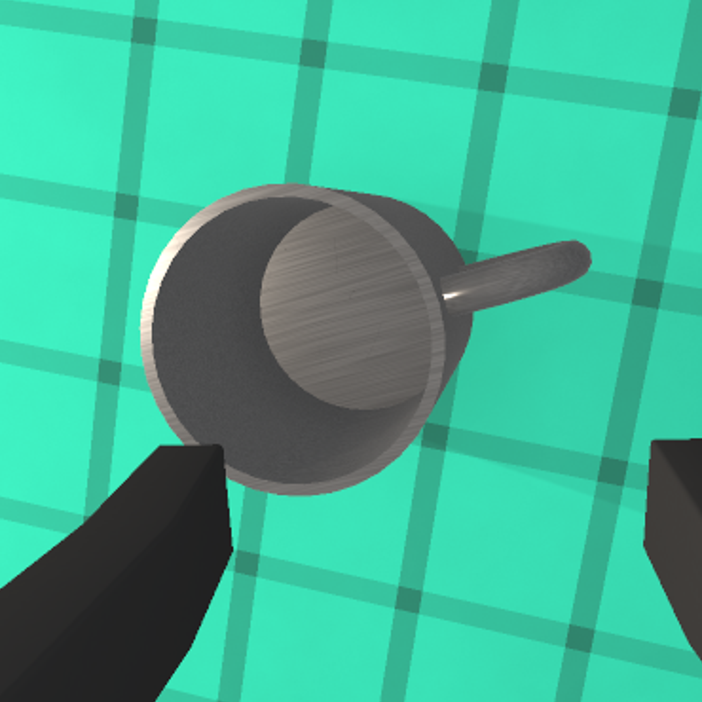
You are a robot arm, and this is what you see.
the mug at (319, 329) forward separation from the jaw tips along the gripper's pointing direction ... 5 inches
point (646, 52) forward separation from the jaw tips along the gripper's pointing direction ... 5 inches
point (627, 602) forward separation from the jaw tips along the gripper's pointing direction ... 4 inches
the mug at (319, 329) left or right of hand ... left
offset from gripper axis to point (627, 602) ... 2 inches to the right / 4 inches down
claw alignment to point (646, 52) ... 3 inches to the right / 3 inches up
